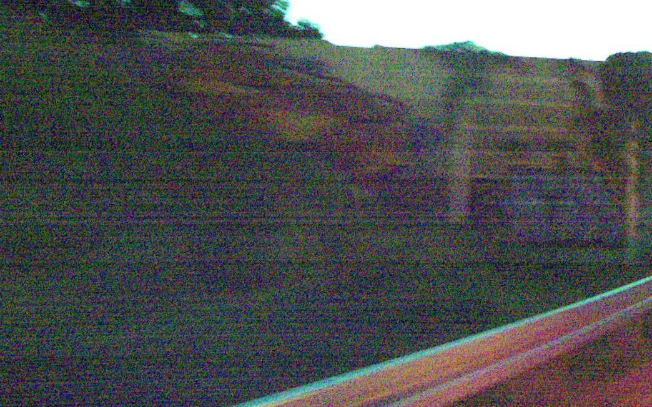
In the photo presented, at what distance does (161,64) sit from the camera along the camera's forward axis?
11357mm

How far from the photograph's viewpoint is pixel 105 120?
7266mm

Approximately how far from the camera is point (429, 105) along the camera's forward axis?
12.4 m

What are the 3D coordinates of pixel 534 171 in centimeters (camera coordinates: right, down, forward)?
(438, -66, 1293)

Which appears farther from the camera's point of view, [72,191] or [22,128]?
[22,128]

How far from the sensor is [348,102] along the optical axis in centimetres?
1210

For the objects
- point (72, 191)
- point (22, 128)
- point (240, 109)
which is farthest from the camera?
point (240, 109)

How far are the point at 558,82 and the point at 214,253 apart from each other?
9457 millimetres

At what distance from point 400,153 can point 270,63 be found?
3048mm

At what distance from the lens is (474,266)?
27.2ft

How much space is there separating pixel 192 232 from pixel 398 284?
2428mm

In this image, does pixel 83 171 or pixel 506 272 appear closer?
pixel 83 171

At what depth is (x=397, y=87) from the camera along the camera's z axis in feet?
40.2

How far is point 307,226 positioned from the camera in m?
7.13

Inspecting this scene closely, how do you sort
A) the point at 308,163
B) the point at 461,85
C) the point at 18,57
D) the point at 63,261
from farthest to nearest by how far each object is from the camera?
1. the point at 461,85
2. the point at 308,163
3. the point at 18,57
4. the point at 63,261

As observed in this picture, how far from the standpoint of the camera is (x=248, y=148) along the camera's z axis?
33.8 feet

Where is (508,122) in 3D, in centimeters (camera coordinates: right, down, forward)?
(378, -162, 1276)

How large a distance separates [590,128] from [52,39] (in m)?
10.5

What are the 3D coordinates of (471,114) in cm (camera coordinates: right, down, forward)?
(298, -175, 1261)

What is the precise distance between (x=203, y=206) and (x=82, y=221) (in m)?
1.48

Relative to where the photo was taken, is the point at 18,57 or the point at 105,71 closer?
the point at 18,57

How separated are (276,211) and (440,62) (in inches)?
263

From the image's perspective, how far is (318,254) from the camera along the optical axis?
7017 mm
